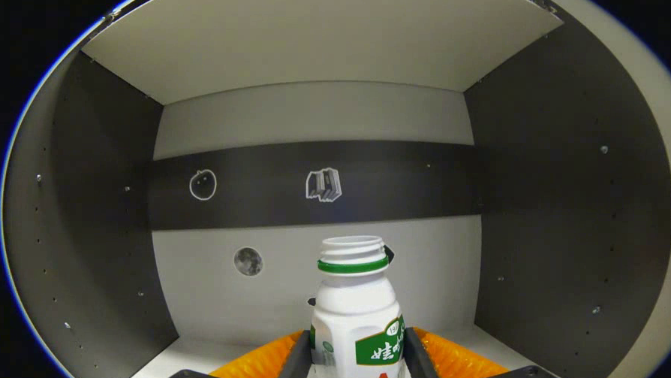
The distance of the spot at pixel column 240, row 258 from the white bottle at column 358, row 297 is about 23 cm.
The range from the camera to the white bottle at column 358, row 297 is 11 cm.
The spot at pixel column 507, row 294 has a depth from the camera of 22 cm.
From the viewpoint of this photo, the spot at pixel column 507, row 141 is 25 cm away.
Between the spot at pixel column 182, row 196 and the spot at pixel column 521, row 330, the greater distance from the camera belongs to the spot at pixel column 182, row 196.
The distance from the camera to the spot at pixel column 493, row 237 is 27 cm.
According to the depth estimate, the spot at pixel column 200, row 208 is 29 cm from the camera.
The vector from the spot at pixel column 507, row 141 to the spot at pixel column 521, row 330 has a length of 27 cm.
